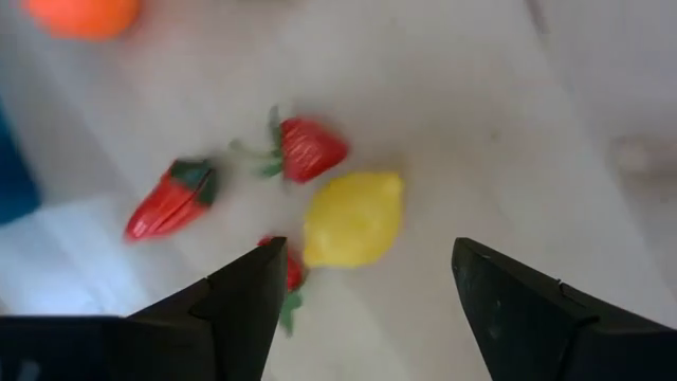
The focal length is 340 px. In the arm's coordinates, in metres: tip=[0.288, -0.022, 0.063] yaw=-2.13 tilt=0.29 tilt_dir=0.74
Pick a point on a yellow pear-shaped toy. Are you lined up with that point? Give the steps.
Yellow pear-shaped toy: pixel (353, 215)
Spot straight below the gripper: (392, 212)
Gap right in the image ≈ -0.016 m
Gap up in the image ≈ -0.001 m
Image right, in the arm's axes = (cos(yaw), sin(yaw)) = (cos(-2.13), sin(-2.13)) = (-0.531, -0.848)
Image up, in the arm's axes = (-sin(yaw), cos(yaw)) = (0.848, -0.531)
Move = gap right × image right + gap up × image up = -0.016 × (-0.531, -0.848) + (-0.001) × (0.848, -0.531) = (0.008, 0.014) m
Goal = tip + move = (0.288, -0.022) + (0.008, 0.014) = (0.296, -0.008) m
Length of the move = √(0.008² + 0.014²) = 0.016 m
Lined up (within 0.02 m)? 0.016 < 0.02, so yes
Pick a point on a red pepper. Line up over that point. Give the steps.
Red pepper: pixel (180, 200)
Spot straight below the gripper: (392, 212)
Gap right in the image ≈ -0.109 m
Gap up in the image ≈ -0.002 m
Image right, in the arm's axes = (cos(yaw), sin(yaw)) = (cos(-2.13), sin(-2.13)) = (-0.531, -0.848)
Image up, in the arm's axes = (-sin(yaw), cos(yaw)) = (0.848, -0.531)
Move = gap right × image right + gap up × image up = -0.109 × (-0.531, -0.848) + (-0.002) × (0.848, -0.531) = (0.056, 0.093) m
Goal = tip + move = (0.288, -0.022) + (0.056, 0.093) = (0.344, 0.071) m
Length of the move = √(0.056² + 0.093²) = 0.109 m
Lined up before the move (within 0.02 m)? 0.109 ≥ 0.02, so no
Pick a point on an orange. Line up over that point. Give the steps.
Orange: pixel (76, 19)
Spot straight below the gripper: (392, 212)
Gap right in the image ≈ -0.145 m
Gap up in the image ≈ 0.084 m
Image right, in the arm's axes = (cos(yaw), sin(yaw)) = (cos(-2.13), sin(-2.13)) = (-0.531, -0.848)
Image up, in the arm's axes = (-sin(yaw), cos(yaw)) = (0.848, -0.531)
Move = gap right × image right + gap up × image up = -0.145 × (-0.531, -0.848) + 0.084 × (0.848, -0.531) = (0.148, 0.078) m
Goal = tip + move = (0.288, -0.022) + (0.148, 0.078) = (0.436, 0.056) m
Length of the move = √(0.148² + 0.078²) = 0.167 m
Lined up before the move (within 0.02 m)? 0.167 ≥ 0.02, so no
